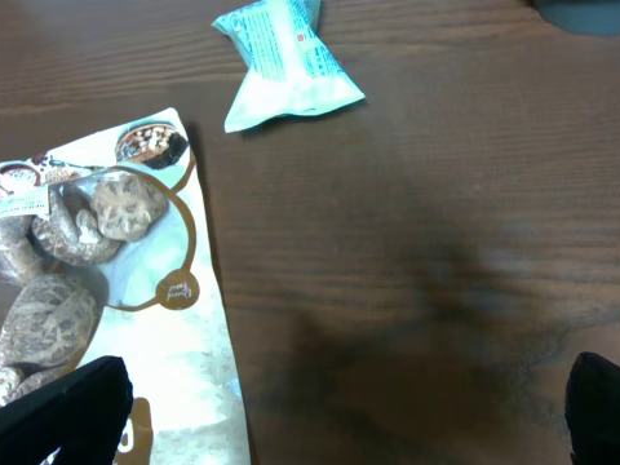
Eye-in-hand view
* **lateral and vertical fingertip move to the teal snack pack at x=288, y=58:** Left by 2.4 cm, up by 5.5 cm
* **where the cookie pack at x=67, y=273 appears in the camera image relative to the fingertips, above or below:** Above
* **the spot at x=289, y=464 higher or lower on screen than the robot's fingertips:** Lower
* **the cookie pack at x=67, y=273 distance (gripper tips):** 18.8 cm
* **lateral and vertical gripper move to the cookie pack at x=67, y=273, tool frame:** Left by 13.8 cm, down by 4.5 cm
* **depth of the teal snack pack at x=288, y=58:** 25.8 cm
